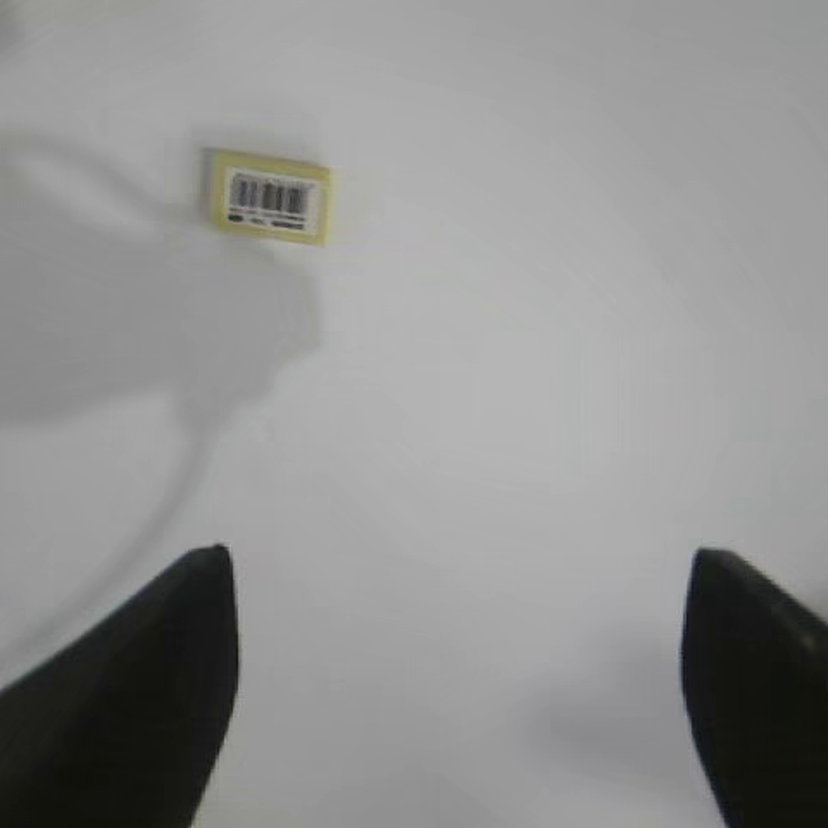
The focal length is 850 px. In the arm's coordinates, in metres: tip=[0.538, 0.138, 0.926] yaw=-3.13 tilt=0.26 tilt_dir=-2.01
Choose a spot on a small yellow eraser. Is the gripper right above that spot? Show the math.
Small yellow eraser: at (261, 197)
Going straight down, the gripper lands at: (399, 433)
Gap right in the image ≈ -0.039 m
Gap up in the image ≈ 0.069 m
Image right, in the arm's axes = (cos(yaw), sin(yaw)) = (cos(-3.13), sin(-3.13)) = (-1.000, -0.012)
Image up, in the arm's axes = (-sin(yaw), cos(yaw)) = (0.012, -1.000)
Move = gap right × image right + gap up × image up = -0.039 × (-1.000, -0.012) + 0.069 × (0.012, -1.000) = (0.040, -0.069) m
New position = tip + move = (0.538, 0.138) + (0.040, -0.069) = (0.578, 0.069) m
Distance to move = √(0.040² + (-0.069)²) = 0.080 m
Lined up (within 0.02 m)? 0.080 ≥ 0.02, so no
